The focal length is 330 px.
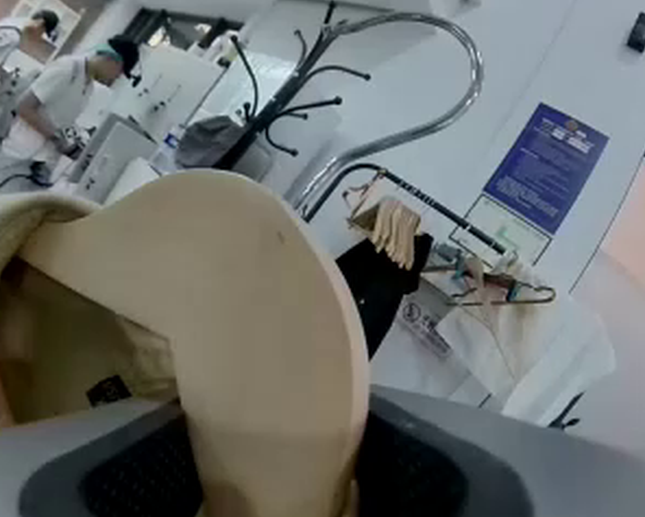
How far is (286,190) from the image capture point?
4.608 ft

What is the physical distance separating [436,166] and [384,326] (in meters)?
0.707

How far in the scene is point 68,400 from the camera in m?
0.113

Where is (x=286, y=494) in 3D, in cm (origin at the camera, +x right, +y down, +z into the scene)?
(-0.8, 6.0, 7.6)

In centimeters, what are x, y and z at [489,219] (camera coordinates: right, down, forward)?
(60.0, -13.1, 113.3)

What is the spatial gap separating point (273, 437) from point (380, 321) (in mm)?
846

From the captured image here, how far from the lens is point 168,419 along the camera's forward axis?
81 mm

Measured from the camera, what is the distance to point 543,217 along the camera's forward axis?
3.461 ft

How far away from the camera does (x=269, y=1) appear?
6.618ft

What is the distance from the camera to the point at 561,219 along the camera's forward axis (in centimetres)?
102.8

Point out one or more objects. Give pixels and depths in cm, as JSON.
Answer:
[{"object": "fabric", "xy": [53, 315], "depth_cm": 11.5}]

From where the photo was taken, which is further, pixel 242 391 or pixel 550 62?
pixel 550 62

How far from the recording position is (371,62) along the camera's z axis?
150.7 cm

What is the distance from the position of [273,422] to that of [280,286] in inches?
1.33

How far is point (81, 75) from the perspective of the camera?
3.921ft

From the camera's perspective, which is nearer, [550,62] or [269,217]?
[269,217]

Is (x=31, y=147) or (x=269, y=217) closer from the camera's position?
(x=269, y=217)

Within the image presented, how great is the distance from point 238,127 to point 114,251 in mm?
793
